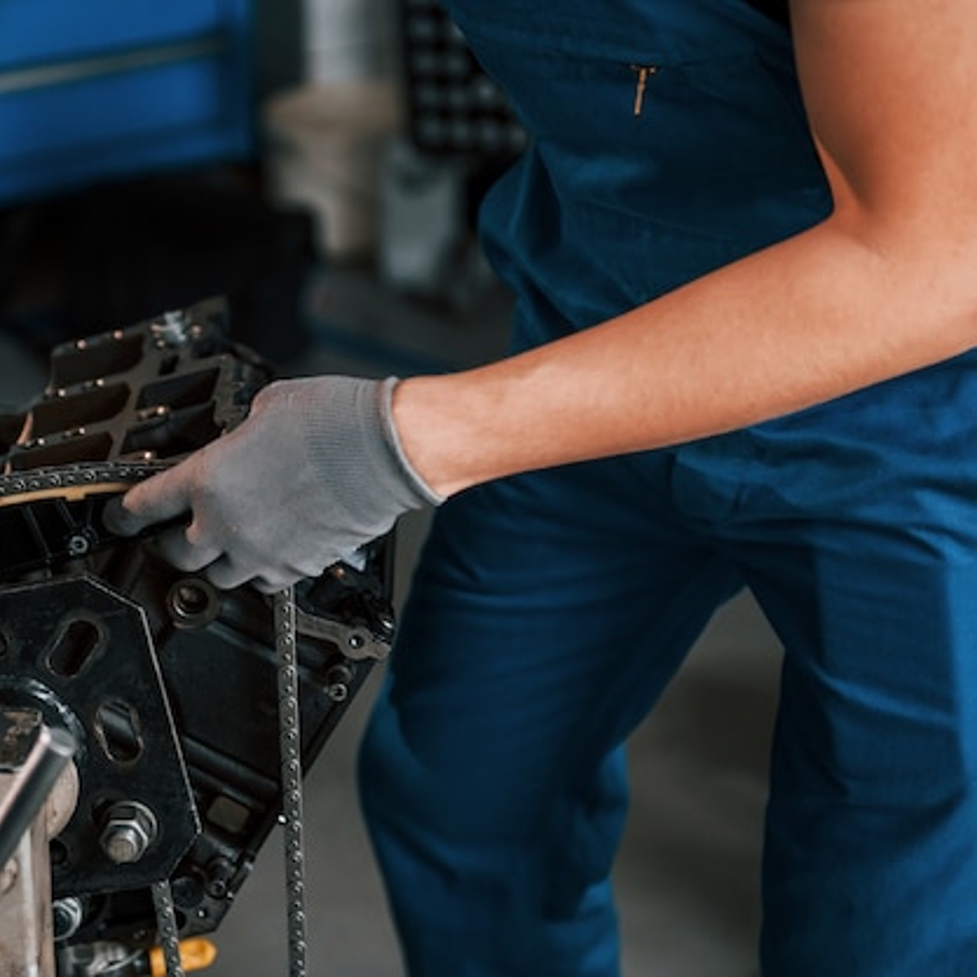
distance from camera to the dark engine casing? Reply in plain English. Measured from the camera, the dark engine casing is 1.63 metres away.
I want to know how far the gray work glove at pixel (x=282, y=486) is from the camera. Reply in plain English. The gray work glove at pixel (x=282, y=486) is at a depth of 1.63 metres.
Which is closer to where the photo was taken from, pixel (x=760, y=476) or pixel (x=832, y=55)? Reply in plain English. Of pixel (x=760, y=476) and pixel (x=832, y=55), the shallower in depth is pixel (x=832, y=55).
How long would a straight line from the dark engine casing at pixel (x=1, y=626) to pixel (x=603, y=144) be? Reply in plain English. Measured point to point, the dark engine casing at pixel (x=1, y=626) and pixel (x=603, y=144) are 0.44 metres apart.
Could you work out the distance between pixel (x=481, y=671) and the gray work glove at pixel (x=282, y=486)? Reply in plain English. The straight-line distance between pixel (x=481, y=671) and the gray work glove at pixel (x=282, y=486) is 0.33 metres.
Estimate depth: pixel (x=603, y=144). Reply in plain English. The distance from the camera to pixel (x=603, y=144) is 1.73 metres.
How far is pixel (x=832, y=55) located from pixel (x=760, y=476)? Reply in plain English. A string stretched from pixel (x=832, y=55) to pixel (x=760, y=476) would measure 0.32 metres.
